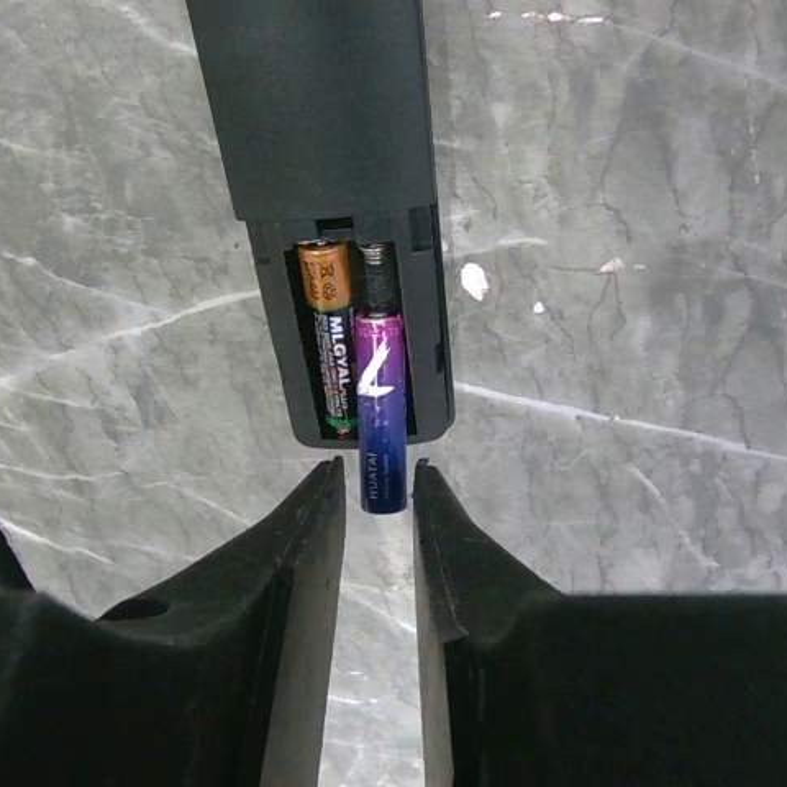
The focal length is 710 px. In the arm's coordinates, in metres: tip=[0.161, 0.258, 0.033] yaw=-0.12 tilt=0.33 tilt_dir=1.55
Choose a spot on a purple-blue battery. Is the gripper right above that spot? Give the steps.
Purple-blue battery: at (377, 328)
Spot straight below the gripper: (376, 475)
Error right in the picture ≈ 0.000 m
Error up in the picture ≈ 0.030 m
Picture right, in the arm's axes = (cos(yaw), sin(yaw)) = (cos(-0.12), sin(-0.12)) = (0.993, -0.120)
Picture up, in the arm's axes = (-sin(yaw), cos(yaw)) = (0.120, 0.993)
Move = error right × picture right + error up × picture up = 0.000 × (0.993, -0.120) + 0.030 × (0.120, 0.993) = (0.004, 0.030) m
Target = tip + move = (0.161, 0.258) + (0.004, 0.030) = (0.165, 0.288) m
Distance to move = √(0.004² + 0.030²) = 0.030 m
Lined up (within 0.02 m)? 0.030 ≥ 0.02, so no
